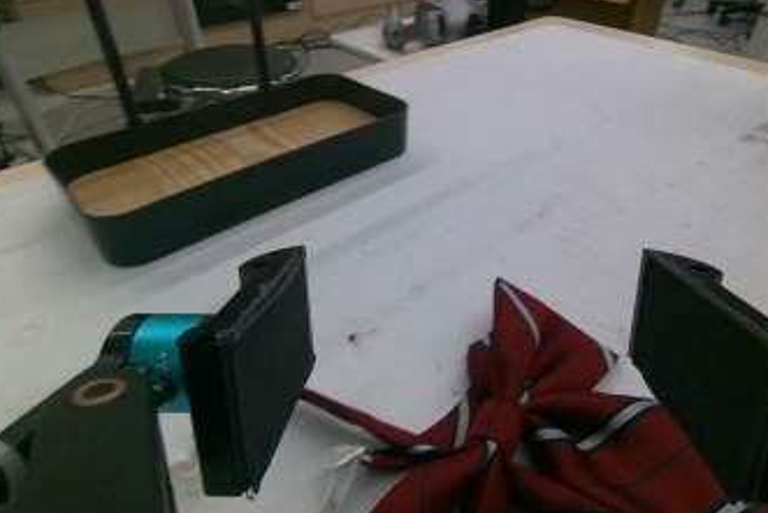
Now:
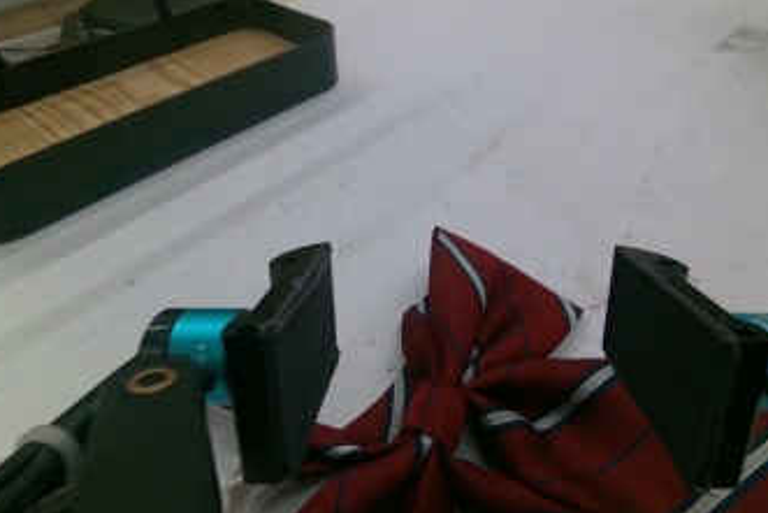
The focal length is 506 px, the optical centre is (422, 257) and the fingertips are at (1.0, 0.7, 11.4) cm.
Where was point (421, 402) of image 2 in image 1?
[486, 415]
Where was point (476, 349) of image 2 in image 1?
[529, 379]
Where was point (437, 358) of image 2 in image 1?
[500, 382]
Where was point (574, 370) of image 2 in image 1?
[611, 402]
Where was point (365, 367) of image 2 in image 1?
[434, 389]
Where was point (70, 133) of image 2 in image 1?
[187, 181]
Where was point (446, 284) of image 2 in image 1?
[507, 323]
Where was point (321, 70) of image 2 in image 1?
[393, 140]
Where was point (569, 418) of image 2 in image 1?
[607, 442]
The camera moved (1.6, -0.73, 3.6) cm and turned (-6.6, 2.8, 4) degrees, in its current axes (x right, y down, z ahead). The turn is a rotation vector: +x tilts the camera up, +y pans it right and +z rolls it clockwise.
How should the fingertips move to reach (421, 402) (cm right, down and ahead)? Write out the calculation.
Same point in image 1: (486, 415)
Lens distortion: small
With the camera's turn undone = (486, 415) rotated by (6.6, -2.8, -4) degrees = (468, 349)
Parallax in y = 349 - 402 = -53 px
Pixels from centre = 349 - 257 = 92 px
Depth = (focal length * move down - pixels from centre * move ahead) / parallax = (506 * (-0.73) - 92 * 3.6) / (-53) = (-369.38 - 331.2) / (-53) = -700.58 / (-53) = 13.2 cm
Right of the camera = (x - centre x) * depth / focal length = (421 - 422) * 13.2 / 506 = 0.0 cm
Down from the camera = (y - centre y) * depth / focal length = (402 - 257) * 13.2 / 506 = 3.8 cm
From the fingertips = (right, down, depth) - fingertips = (0.0, 3.8, 13.2) - (1.0, 0.7, 11.4) = (-1.0, 3.1, 1.8) cm
Would closing now pinch that exact spot? no
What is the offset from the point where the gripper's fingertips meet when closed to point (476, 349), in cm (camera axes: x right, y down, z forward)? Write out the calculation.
Same point in image 1: (529, 379)
Lens distortion: small
With the camera's turn undone = (529, 379) rotated by (6.6, -2.8, -4) degrees = (508, 311)
Parallax in y = 311 - 349 = -38 px
Pixels from centre = 311 - 257 = 54 px
Depth = (focal length * move down - pixels from centre * move ahead) / parallax = (506 * (-0.73) - 54 * 3.6) / (-38) = (-369.38 - 194.4) / (-38) = -563.78 / (-38) = 14.8 cm
Right of the camera = (x - centre x) * depth / focal length = (476 - 422) * 14.8 / 506 = 1.6 cm
Down from the camera = (y - centre y) * depth / focal length = (349 - 257) * 14.8 / 506 = 2.7 cm
From the fingertips = (right, down, depth) - fingertips = (1.6, 2.7, 14.8) - (1.0, 0.7, 11.4) = (0.6, 2.0, 3.4) cm
Would closing now pinch that exact spot? no
